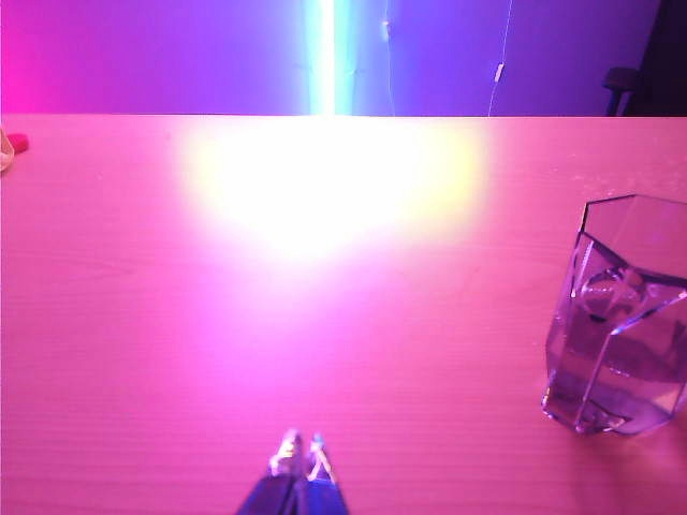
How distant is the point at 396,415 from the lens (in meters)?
0.263

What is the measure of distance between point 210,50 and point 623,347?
1.719 m

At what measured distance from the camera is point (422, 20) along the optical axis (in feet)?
5.176

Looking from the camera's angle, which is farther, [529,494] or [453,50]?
[453,50]

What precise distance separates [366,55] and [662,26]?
89.2 centimetres

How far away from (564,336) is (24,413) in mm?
278

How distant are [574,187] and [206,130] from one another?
0.451 m

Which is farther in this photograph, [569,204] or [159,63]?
[159,63]

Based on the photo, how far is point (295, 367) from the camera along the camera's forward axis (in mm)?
292

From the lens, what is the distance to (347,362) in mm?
296

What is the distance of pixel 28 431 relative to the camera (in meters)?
0.254

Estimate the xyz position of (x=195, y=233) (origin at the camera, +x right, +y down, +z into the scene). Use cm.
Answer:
(-13.6, -2.2, 42.2)

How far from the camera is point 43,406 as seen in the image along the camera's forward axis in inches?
10.55

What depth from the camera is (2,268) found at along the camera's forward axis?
0.378 metres

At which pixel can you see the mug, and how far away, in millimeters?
(622, 315), 191 millimeters

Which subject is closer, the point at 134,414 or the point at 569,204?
the point at 134,414

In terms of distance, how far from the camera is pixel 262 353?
11.88 inches

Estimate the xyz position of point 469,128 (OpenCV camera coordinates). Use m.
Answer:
(0.157, -0.175, 0.653)
